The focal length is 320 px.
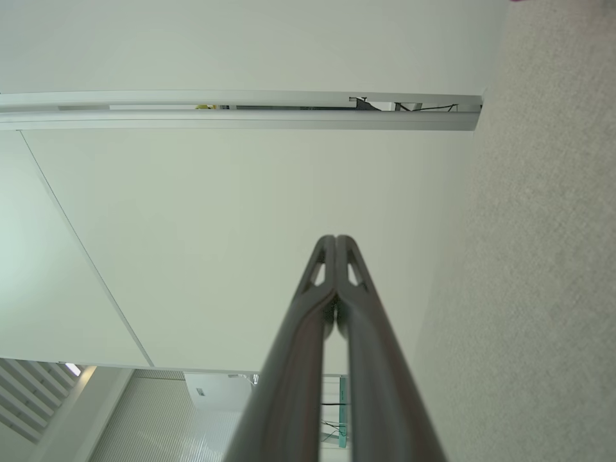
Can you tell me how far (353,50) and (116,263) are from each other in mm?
854

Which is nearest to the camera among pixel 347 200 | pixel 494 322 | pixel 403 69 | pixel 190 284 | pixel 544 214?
pixel 544 214

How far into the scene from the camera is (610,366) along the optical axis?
0.137 metres

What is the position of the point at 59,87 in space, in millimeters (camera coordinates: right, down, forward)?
(-494, -286, 653)

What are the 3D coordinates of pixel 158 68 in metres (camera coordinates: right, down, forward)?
(-0.281, -0.307, 0.614)

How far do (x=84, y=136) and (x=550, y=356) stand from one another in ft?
2.882

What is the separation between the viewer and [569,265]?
0.166 metres

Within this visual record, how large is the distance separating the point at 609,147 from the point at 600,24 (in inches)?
2.70

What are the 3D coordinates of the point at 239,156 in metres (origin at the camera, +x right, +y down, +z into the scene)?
(-0.148, -0.165, 0.706)

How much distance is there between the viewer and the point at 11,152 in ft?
2.478

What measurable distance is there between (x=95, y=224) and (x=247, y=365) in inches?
28.03

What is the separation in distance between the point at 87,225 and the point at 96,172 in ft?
0.606

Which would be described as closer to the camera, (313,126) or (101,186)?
(313,126)

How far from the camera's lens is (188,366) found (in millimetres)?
1260

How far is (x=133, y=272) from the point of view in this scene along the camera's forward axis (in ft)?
3.185

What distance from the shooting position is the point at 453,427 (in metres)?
0.352

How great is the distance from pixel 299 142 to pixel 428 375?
19.80 inches

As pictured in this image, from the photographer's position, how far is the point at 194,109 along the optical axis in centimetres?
66.7

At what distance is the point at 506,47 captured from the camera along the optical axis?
26.1 centimetres

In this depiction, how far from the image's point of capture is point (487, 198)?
283 millimetres

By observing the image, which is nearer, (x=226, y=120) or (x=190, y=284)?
(x=226, y=120)

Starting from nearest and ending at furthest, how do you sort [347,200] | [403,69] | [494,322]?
1. [494,322]
2. [403,69]
3. [347,200]

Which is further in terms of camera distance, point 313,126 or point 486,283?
point 313,126
